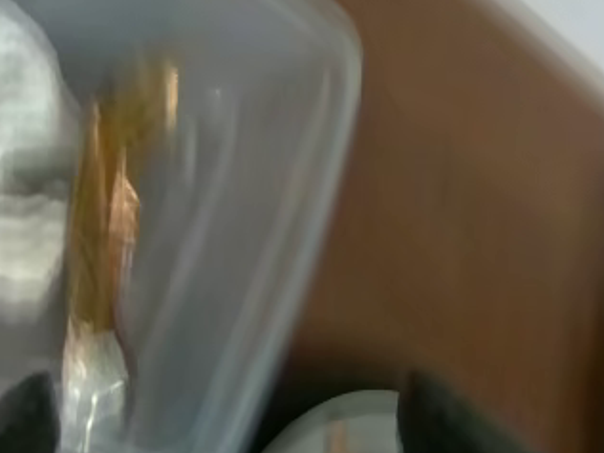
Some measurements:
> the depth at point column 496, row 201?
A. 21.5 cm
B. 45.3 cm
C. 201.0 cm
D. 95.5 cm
B.
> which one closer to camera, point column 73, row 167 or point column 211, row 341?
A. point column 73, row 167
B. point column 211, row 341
B.
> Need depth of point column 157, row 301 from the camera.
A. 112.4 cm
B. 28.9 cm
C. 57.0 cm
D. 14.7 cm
B.
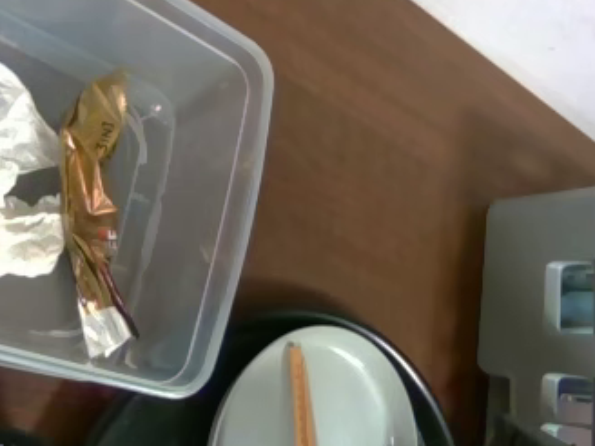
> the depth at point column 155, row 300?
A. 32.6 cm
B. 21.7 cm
A.
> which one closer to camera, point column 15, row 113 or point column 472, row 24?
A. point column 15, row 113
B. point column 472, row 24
A.
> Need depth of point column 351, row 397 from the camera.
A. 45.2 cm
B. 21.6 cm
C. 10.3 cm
A.
